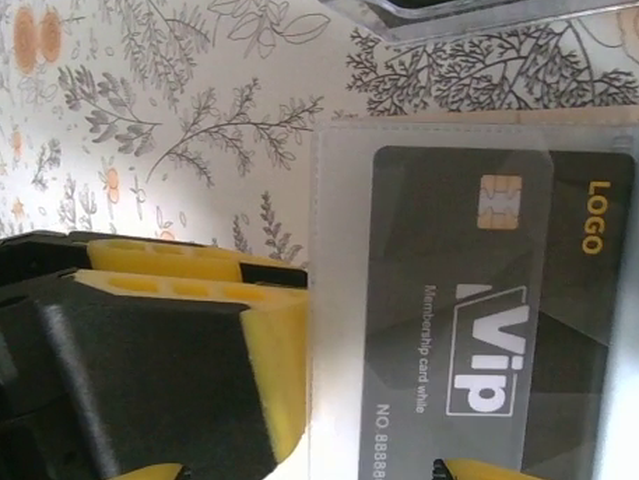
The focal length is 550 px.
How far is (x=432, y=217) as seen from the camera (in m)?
0.109

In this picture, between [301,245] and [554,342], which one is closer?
[554,342]

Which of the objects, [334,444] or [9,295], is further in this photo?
[334,444]

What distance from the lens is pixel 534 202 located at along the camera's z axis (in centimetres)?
10.9

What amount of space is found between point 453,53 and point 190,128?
121 mm

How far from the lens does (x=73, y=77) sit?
30.0 centimetres

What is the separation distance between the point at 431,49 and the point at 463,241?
0.065 metres

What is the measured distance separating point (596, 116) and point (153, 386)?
0.109 meters

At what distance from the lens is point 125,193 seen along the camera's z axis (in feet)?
0.893

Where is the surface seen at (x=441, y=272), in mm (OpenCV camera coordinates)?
(24, 7, 110)

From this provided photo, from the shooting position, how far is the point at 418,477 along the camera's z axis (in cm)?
11.6

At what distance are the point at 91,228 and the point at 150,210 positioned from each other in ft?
0.217

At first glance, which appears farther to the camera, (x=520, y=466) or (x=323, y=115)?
(x=323, y=115)

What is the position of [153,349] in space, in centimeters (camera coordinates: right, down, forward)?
(-3.1, 2.0, 9.8)

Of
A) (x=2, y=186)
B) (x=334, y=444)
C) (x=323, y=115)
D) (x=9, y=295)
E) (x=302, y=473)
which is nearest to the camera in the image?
(x=9, y=295)

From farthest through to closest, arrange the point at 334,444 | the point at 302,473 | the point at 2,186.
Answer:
the point at 2,186
the point at 302,473
the point at 334,444

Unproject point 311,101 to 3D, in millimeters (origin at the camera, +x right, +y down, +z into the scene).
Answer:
(-3, -45, 180)

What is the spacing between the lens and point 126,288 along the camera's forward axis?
11.0 cm

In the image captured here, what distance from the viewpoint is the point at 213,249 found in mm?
166

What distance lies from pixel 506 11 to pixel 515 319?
0.244ft

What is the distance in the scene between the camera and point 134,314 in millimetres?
96

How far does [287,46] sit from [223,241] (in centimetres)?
7.8

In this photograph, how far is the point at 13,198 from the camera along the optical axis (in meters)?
0.385
